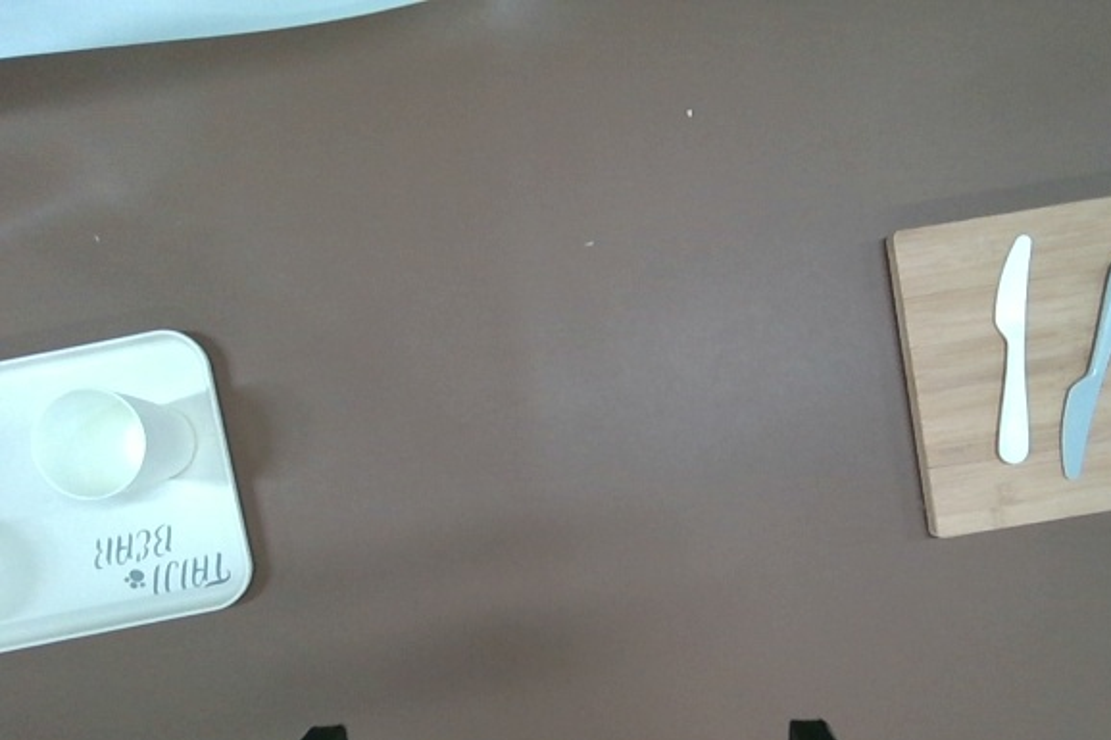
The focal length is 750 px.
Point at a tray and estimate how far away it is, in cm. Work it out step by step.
Location: (160, 552)
Edge pixels: (76, 348), (130, 625)
Span in pixels = √((130 - 76)² + (625 - 348)²) = 282 px
True span ≈ 22.1 cm
Depth = focal length × true span / span in pixels = 750 × 22.1 / 282 = 58.8 cm
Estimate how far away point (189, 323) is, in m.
0.578
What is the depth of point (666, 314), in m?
0.579
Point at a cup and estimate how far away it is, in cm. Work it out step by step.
Location: (100, 443)
Edge pixels: (114, 393), (114, 494)
Span in pixels = 494 - 393 = 101 px
True span ≈ 7.5 cm
Depth = focal length × true span / span in pixels = 750 × 7.5 / 101 = 55.7 cm
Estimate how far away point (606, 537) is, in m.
0.584
